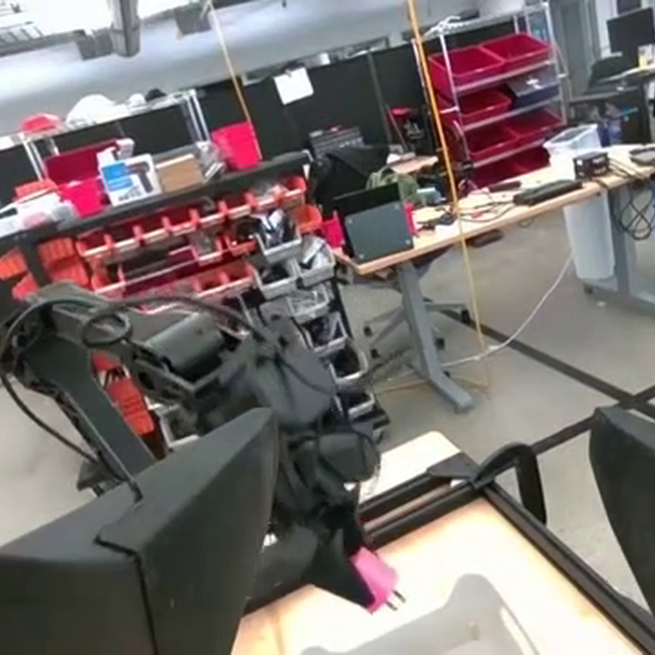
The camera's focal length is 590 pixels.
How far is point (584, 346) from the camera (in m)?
2.87
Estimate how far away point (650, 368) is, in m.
2.53
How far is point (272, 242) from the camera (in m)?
2.18
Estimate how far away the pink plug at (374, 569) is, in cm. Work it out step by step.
Actual span ≈ 4.7 cm
Endpoints: (368, 550), (386, 605)
Span in pixels = √((386 - 368)² + (605 - 550)²) = 58 px
Distance = focal length × actual span / span in pixels = 590 × 4.7 / 58 = 47.8 cm
